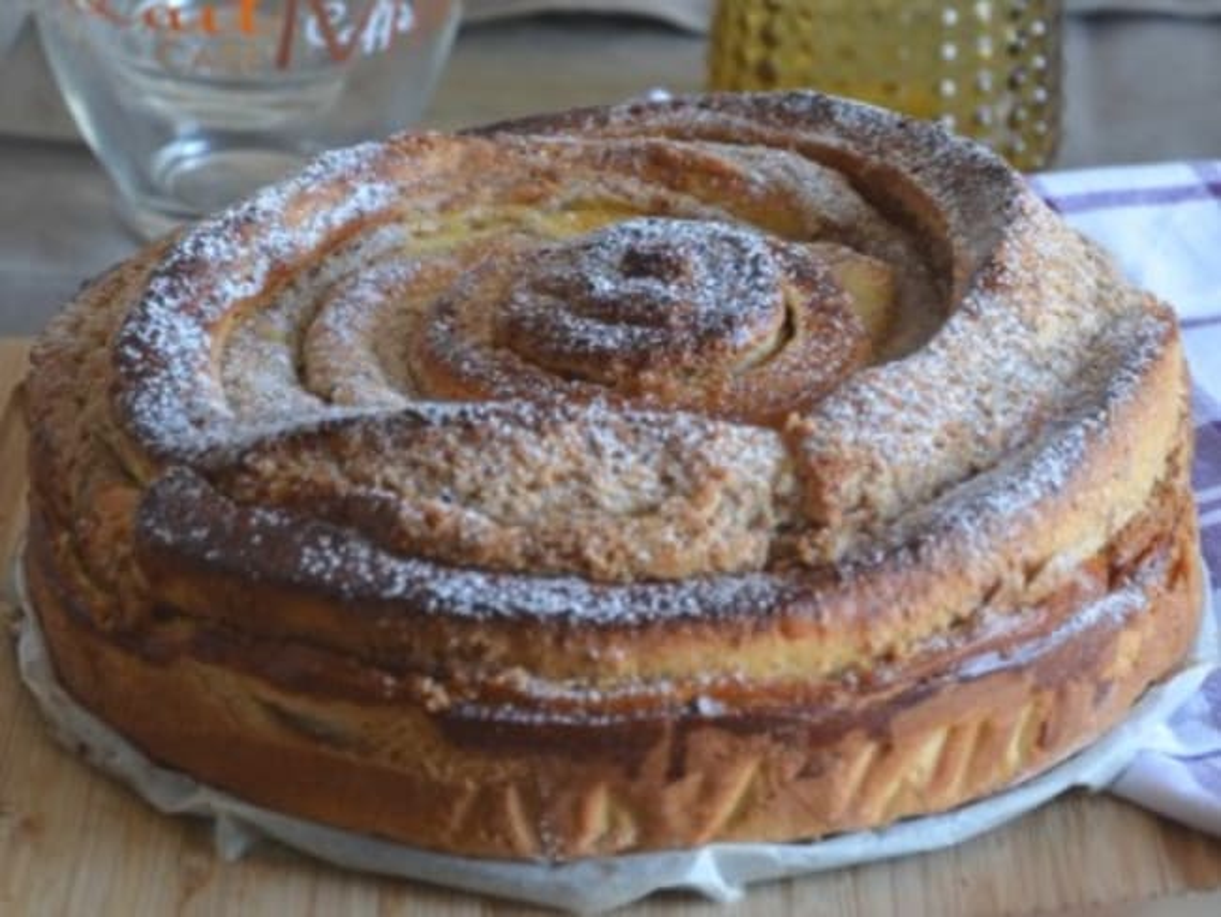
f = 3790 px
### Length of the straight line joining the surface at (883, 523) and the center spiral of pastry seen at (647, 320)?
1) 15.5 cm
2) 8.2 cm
2

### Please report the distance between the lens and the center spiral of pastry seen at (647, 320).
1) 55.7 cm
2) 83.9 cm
2

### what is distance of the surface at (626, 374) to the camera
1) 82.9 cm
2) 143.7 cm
1

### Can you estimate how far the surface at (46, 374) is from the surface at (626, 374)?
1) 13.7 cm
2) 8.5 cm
1

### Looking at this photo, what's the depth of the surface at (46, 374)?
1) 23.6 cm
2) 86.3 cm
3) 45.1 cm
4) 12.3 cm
2

